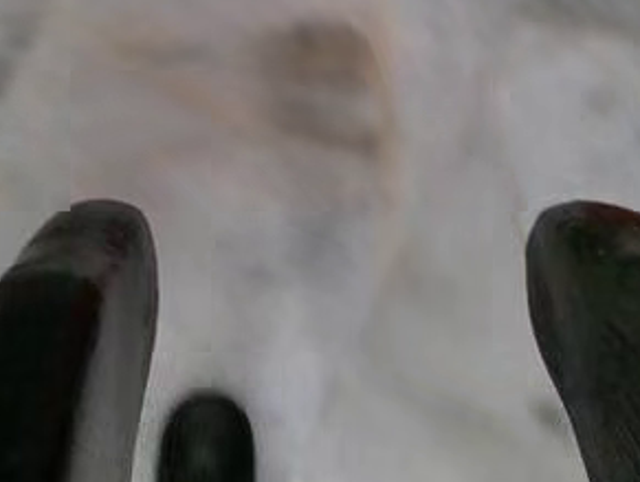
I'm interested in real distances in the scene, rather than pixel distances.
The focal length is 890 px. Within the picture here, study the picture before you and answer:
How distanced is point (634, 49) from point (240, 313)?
0.361 m

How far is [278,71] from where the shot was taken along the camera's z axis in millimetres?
669

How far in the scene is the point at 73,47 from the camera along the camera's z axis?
65.6 centimetres

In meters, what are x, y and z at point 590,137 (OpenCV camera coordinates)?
(0.202, -0.079, 0.691)

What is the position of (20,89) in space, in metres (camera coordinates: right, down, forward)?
(-0.229, -0.116, 0.651)

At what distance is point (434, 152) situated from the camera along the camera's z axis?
678mm

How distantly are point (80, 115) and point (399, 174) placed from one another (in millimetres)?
246

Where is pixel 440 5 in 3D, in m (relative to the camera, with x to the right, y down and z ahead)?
(0.092, -0.182, 0.683)

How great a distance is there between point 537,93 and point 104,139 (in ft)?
1.086

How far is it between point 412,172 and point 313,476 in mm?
234

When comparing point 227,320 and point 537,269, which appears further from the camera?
point 227,320

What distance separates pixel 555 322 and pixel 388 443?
1.919ft

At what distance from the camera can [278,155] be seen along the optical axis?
666mm

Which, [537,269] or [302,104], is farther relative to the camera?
[302,104]

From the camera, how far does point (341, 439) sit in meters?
0.663

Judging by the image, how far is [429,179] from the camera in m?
0.677

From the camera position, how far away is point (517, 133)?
68.5 cm

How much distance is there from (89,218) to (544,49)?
649mm

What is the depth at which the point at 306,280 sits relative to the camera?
2.181 feet

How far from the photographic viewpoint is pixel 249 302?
660 millimetres
